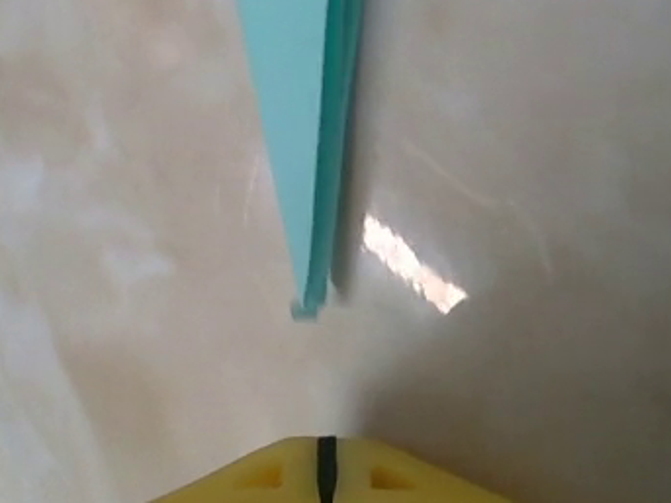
Do you think pixel (100, 32) or pixel (593, 157) is closer to the camera?
Answer: Pixel (593, 157).
For this image, determine the depth of pixel (325, 175).
Answer: Approximately 8.9 cm.
checking depth order, pixel (662, 28) or pixel (419, 378) nearer the camera?
Answer: Pixel (662, 28).
How far is pixel (40, 284) from me, looking through this camera?
Answer: Approximately 13.0 cm.
